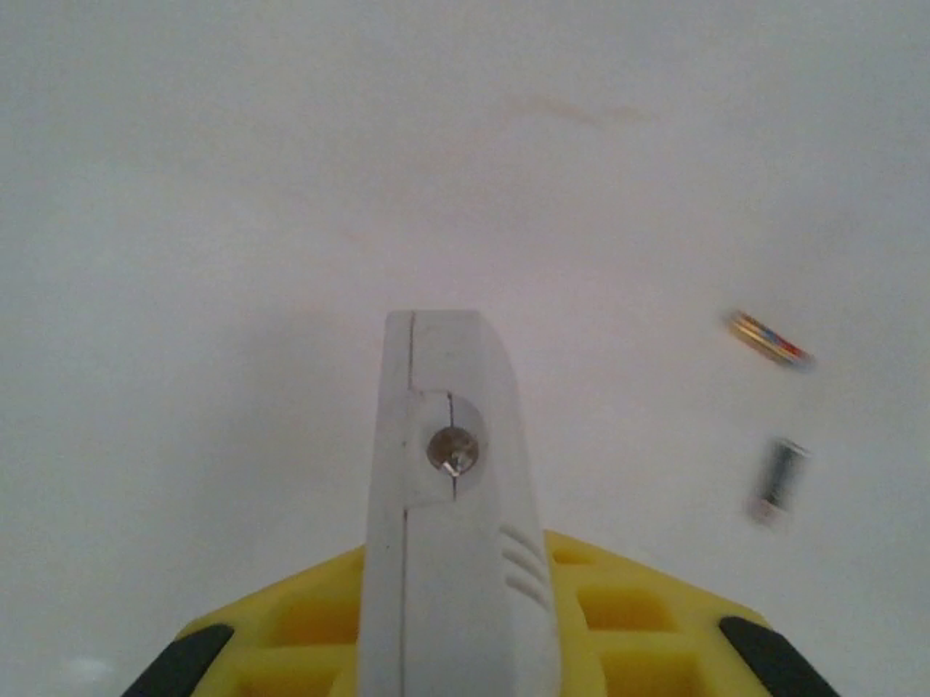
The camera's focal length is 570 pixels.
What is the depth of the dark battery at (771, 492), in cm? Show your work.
Physical size ≈ 4.1 cm
Edge pixels: (760, 520), (793, 441)
Size in the image = √((793 - 760)² + (520 - 441)²) = 86 px
Depth = focal length · physical size / size in the image = 570 · 4.1 / 86 = 27.2 cm
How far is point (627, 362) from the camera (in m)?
0.247
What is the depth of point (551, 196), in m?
0.236
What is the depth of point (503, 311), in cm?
23.0
